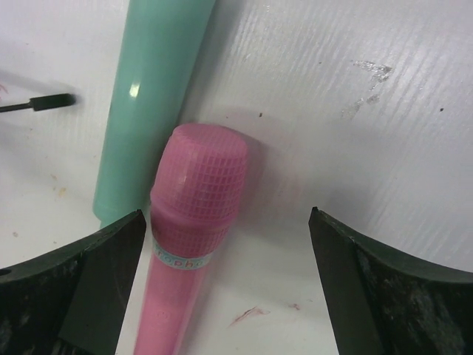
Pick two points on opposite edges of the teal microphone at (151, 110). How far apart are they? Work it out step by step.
Real span ≈ 3.1 cm
Edge pixels: (112, 98), (176, 118)
Span in pixels = sqrt((176 - 112)^2 + (118 - 98)^2) = 67 px
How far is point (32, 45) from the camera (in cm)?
17.5
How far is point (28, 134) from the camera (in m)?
0.198
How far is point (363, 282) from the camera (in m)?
0.086
